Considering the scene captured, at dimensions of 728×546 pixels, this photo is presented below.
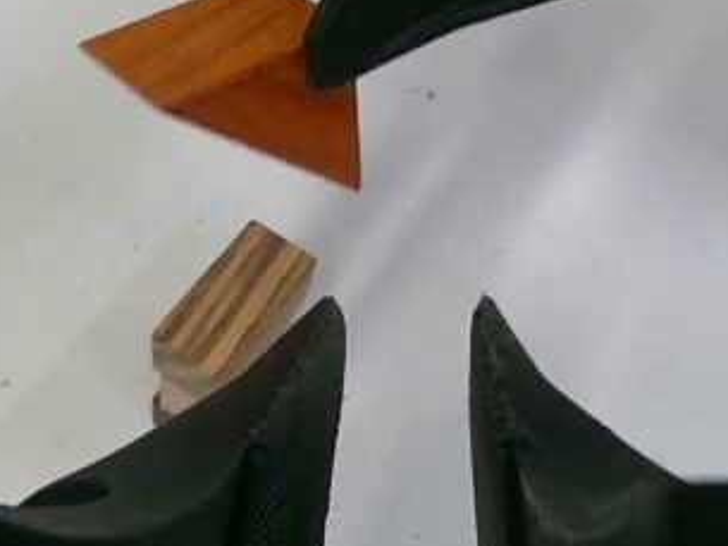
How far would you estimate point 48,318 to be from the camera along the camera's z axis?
419 millimetres

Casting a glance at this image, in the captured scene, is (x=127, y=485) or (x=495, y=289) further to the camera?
(x=495, y=289)

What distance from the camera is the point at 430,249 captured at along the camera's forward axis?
0.47 metres

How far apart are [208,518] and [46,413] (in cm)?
35.0

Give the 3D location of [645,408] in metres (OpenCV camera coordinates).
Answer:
(0.135, 0.065, 0.445)

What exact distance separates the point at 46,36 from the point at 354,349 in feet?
0.76

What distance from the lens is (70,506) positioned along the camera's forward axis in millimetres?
74

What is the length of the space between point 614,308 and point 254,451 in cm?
40.4

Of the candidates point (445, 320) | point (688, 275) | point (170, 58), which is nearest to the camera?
point (170, 58)

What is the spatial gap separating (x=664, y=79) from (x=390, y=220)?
0.686 ft

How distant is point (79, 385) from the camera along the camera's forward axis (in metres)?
0.41

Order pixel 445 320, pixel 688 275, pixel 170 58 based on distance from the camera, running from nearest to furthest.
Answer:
pixel 170 58 < pixel 445 320 < pixel 688 275

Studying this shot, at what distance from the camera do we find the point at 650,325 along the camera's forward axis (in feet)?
1.53

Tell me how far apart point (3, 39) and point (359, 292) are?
0.23 meters

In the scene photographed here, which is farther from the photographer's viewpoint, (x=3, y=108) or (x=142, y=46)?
(x=3, y=108)

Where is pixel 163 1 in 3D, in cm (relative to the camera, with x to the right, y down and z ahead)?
(-11.0, -15.0, 51.6)

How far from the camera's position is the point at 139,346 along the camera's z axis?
0.42 m

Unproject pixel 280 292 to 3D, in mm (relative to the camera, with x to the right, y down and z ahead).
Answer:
(-30, 7, 348)

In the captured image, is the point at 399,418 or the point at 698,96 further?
the point at 698,96

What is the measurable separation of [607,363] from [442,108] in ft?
0.54

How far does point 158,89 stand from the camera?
159 mm

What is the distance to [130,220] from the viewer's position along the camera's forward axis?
1.468 ft

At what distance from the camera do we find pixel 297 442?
0.357 ft
